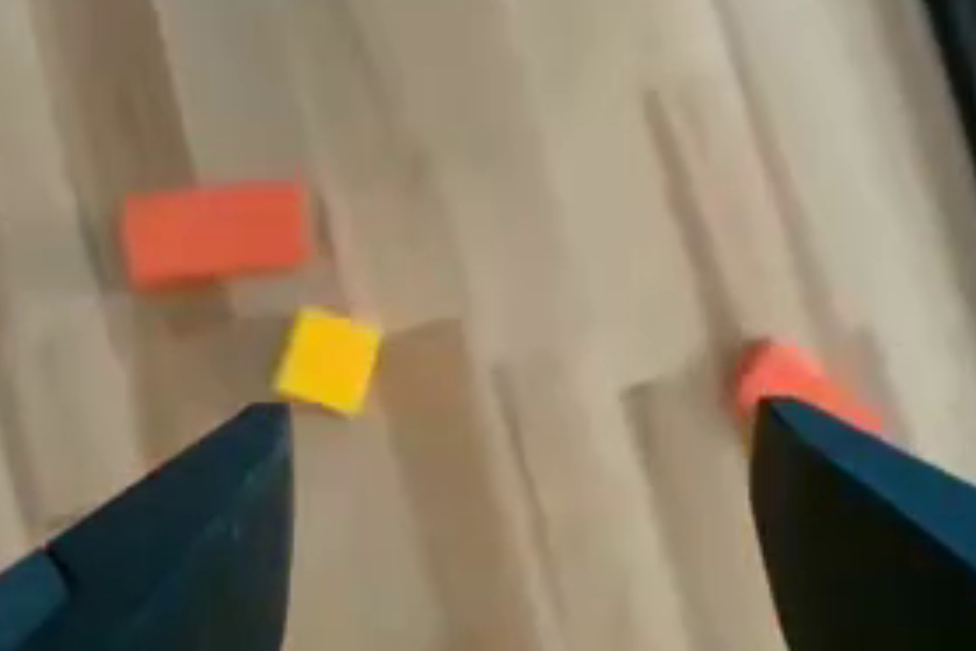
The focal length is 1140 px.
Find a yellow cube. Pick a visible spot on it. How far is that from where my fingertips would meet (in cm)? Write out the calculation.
Where the fingertips would meet: at (536, 443), depth ≈ 10.9 cm
Yellow cube: at (330, 358), depth ≈ 39.2 cm
Forward = object depth − fingertip depth = 39.2 − 10.9 = 28.3 cm
Right of the fingertips ≈ -4.4 cm
Down from the fingertips ≈ 1.9 cm
Distance = √(forward² + right² + down²) = √(28.3² + (-4.4)² + 1.9²) = 28.7 cm
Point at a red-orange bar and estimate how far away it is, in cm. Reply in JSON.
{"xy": [218, 232], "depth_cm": 38.8}
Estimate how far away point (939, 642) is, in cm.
7.3
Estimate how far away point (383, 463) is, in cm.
42.1
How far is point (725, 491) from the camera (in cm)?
44.8
